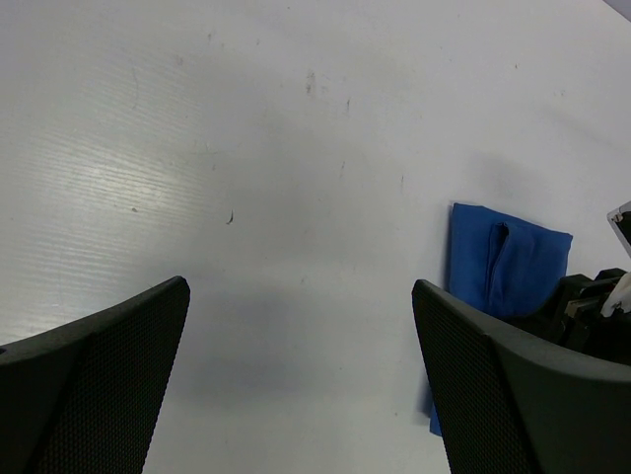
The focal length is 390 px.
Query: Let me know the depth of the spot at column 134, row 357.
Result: About 0.105 m from the camera.
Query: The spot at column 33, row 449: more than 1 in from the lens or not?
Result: Yes
